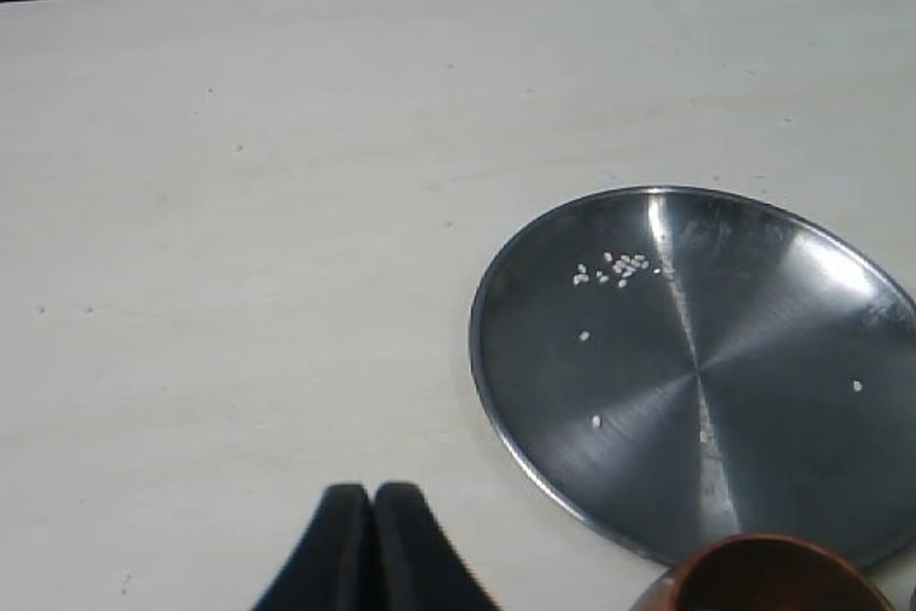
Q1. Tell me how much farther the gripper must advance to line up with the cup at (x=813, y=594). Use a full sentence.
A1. The axial distance from the jaws to the cup at (x=813, y=594) is 113 mm.

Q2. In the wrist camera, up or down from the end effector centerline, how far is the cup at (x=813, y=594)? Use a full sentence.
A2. The up/down move of the end effector in its own frame that lines it up with the cup at (x=813, y=594) is 96 mm down.

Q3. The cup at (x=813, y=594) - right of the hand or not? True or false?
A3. true

